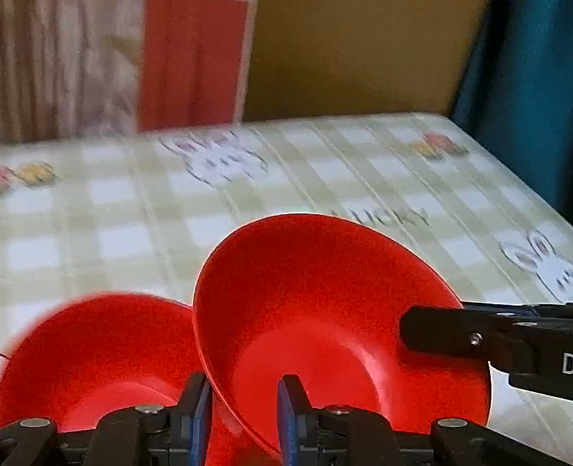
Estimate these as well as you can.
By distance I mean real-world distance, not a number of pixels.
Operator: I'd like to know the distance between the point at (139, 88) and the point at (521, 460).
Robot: 452 mm.
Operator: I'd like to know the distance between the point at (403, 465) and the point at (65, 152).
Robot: 405 mm.
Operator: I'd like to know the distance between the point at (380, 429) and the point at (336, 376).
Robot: 113 mm.
